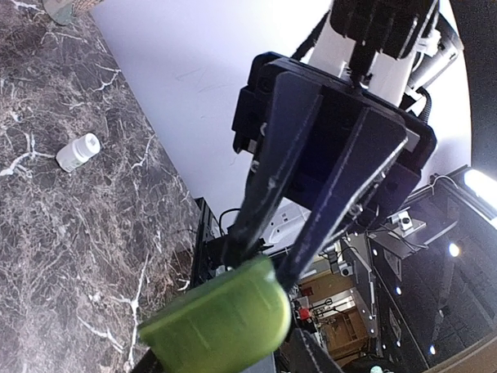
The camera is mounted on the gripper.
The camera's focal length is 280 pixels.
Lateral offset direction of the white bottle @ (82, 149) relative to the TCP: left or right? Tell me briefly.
To grasp the white bottle @ (82, 149), the jaws have to slide left.
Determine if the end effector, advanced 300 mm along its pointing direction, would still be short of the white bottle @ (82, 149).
no
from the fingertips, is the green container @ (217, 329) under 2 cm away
no
